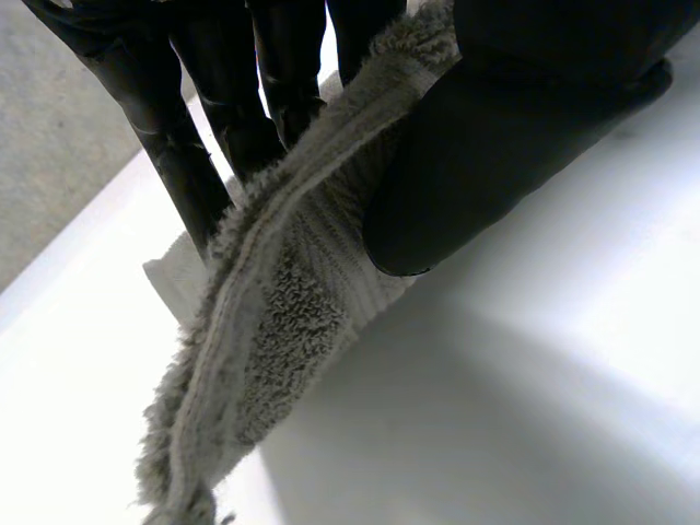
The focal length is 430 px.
the spot at column 66, row 294 distance from viewpoint:
49 cm
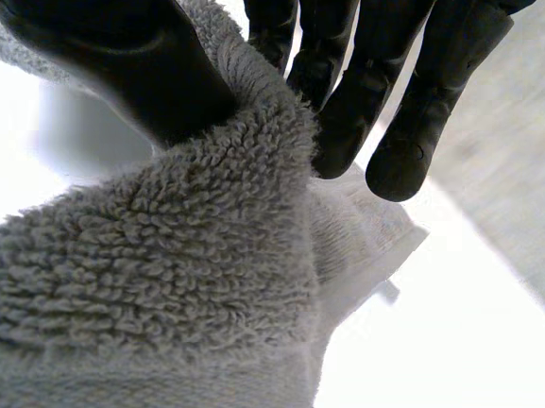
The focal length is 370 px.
the spot at column 532, row 314 distance from viewpoint:
47 cm
